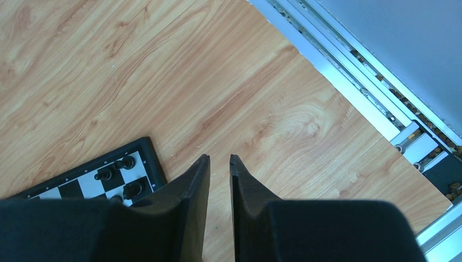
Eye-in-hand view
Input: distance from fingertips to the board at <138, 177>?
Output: 7.4 in
